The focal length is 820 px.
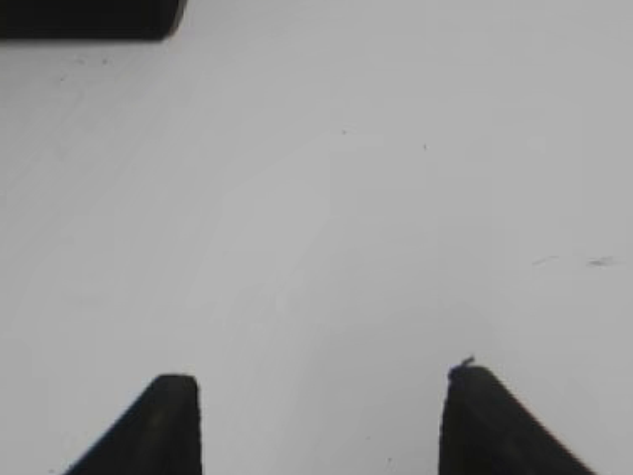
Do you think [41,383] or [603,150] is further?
[603,150]

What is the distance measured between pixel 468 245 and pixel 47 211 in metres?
0.199

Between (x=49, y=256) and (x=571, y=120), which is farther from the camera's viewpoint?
(x=571, y=120)

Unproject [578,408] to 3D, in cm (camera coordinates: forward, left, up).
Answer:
(34.3, -11.0, -7.2)

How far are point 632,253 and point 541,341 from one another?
6.8cm

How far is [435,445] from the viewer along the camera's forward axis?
333 mm

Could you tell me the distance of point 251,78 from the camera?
44.5 cm

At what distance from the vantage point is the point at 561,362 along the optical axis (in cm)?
35.5

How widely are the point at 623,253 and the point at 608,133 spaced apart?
74mm

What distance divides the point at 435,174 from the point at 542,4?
0.145m

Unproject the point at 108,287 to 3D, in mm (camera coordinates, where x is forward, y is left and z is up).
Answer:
(371, 93, -22)

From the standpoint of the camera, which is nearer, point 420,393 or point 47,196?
point 420,393

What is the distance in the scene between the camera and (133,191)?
40.1cm

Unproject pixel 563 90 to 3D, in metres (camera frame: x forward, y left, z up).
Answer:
(0.446, -0.133, 0.079)

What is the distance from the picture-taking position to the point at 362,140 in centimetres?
42.3

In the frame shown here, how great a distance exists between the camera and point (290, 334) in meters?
0.360

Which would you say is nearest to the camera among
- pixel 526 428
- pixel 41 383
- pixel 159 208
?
pixel 526 428

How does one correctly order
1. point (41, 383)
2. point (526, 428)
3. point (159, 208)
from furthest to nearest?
1. point (159, 208)
2. point (41, 383)
3. point (526, 428)

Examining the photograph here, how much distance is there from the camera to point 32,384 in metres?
0.344

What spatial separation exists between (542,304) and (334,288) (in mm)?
95

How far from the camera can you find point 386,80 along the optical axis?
44.6 cm

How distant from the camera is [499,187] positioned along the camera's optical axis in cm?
40.8

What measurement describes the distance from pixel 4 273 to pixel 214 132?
4.82 inches
